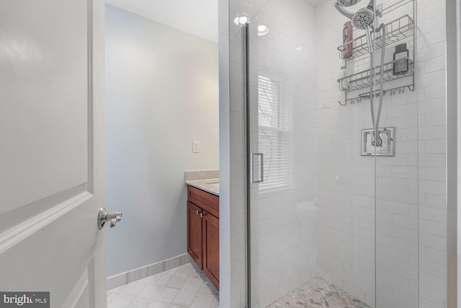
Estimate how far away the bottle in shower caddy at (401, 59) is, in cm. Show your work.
Edges: (400, 43), (400, 74)
Actual size ≈ 18.4 cm
Size in the image = 74 − 43 = 31 px
Focal length ≈ 190 px
Distance = focal length × actual size ÷ size in the image = 190 × 18.4 ÷ 31 = 112.8 cm
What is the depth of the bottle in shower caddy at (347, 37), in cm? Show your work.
Edges: (347, 21), (347, 58)
Actual size ≈ 25.6 cm
Size in the image = 58 − 21 = 37 px
Distance = focal length × actual size ÷ size in the image = 190 × 25.6 ÷ 37 = 131.5 cm
